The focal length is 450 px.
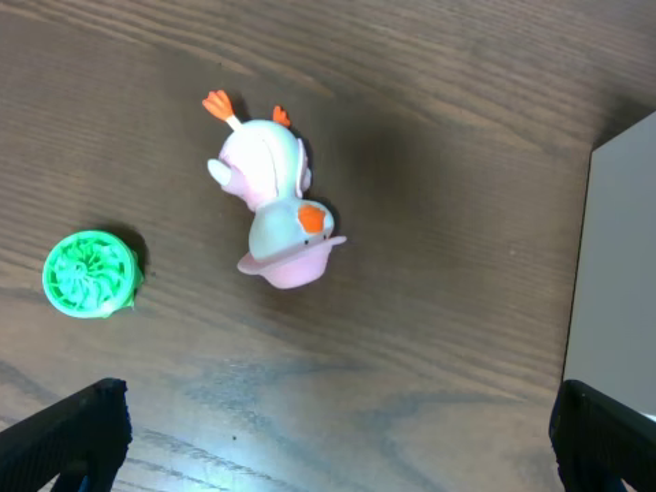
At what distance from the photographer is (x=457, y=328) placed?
298 millimetres

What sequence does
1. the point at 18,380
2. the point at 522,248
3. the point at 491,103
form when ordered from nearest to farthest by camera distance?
the point at 18,380, the point at 522,248, the point at 491,103

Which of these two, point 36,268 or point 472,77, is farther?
point 472,77

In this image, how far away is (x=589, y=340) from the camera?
0.274m

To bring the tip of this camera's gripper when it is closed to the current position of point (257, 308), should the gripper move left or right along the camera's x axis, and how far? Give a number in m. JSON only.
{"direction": "left", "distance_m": 0.046}

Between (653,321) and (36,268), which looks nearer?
(653,321)

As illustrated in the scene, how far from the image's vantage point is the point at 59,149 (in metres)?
0.302

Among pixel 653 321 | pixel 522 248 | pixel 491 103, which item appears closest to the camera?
pixel 653 321

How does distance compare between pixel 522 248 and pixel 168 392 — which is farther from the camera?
pixel 522 248

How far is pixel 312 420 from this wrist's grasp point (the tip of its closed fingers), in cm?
19.8

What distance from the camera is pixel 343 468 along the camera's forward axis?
27.3 centimetres

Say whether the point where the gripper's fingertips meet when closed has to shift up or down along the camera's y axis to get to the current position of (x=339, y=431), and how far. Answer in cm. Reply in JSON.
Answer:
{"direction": "down", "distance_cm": 8.2}

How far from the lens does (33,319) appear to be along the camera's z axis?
0.910ft

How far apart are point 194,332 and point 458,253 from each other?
0.606 feet

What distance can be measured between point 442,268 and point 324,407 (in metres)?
0.121

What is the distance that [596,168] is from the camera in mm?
319

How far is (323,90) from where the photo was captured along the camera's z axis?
0.328 m

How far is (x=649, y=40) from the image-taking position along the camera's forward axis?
0.363 metres

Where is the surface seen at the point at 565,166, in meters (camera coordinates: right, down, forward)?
(0.179, -0.060, 0.331)

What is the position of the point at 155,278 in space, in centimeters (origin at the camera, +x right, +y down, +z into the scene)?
(-11.2, 2.1, 28.9)

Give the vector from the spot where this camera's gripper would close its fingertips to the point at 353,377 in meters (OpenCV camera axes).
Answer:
(0.016, 0.051, 0.190)

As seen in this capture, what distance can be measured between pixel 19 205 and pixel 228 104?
0.153 meters

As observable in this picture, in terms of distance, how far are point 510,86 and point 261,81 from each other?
0.191m

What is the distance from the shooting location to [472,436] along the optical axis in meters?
0.283

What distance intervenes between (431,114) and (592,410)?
0.286 meters

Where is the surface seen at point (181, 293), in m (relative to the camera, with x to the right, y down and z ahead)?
(-0.095, 0.030, 0.288)

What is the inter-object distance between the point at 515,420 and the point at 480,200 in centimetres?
15.1
